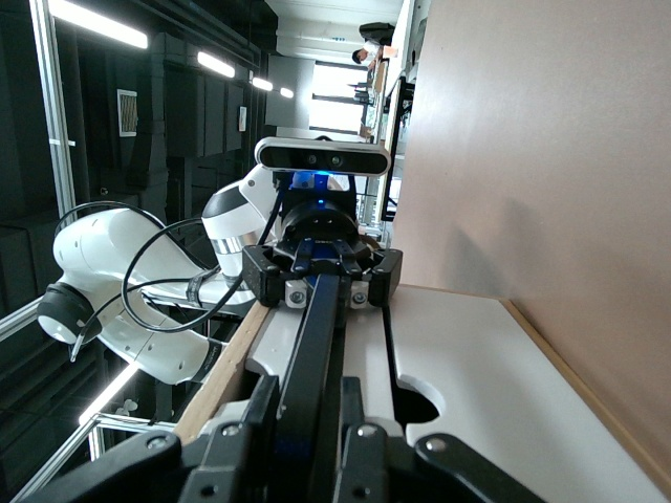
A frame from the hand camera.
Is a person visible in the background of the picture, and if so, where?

Yes, a person with dark hair is visible near the top of the picture.

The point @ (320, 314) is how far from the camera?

Along the camera's viewing axis, the point @ (320, 314) is 19.2 centimetres out.

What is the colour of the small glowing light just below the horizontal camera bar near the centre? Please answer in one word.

Blue

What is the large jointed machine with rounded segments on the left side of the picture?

A robotic arm

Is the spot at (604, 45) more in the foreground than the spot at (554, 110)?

yes

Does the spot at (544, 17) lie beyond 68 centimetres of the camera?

no

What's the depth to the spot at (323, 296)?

Relative to the camera, the spot at (323, 296) sits at a depth of 21.4 centimetres.

